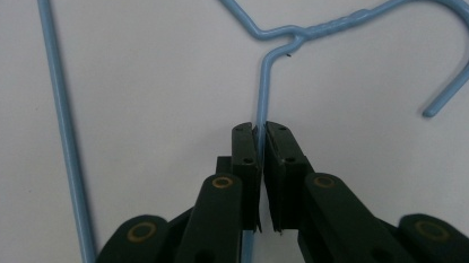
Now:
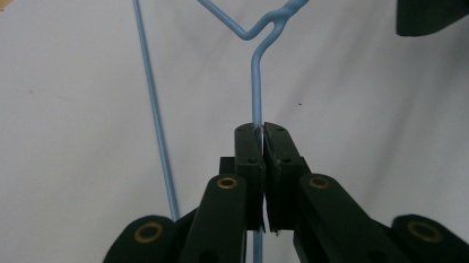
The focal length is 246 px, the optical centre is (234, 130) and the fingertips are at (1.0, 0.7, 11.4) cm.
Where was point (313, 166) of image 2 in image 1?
[316, 165]
